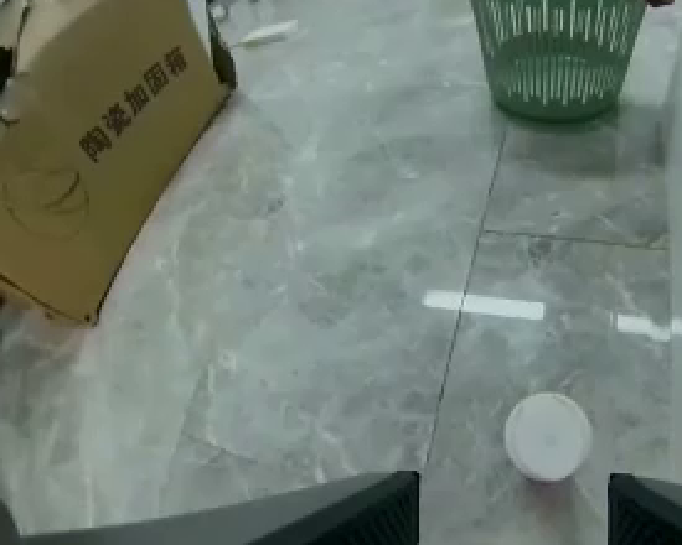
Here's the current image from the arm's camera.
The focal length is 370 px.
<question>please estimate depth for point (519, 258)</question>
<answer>48.7cm</answer>
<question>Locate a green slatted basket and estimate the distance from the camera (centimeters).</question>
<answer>(569, 23), 43.1cm</answer>
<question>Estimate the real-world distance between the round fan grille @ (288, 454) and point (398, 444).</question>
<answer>can't see any round fan grille</answer>
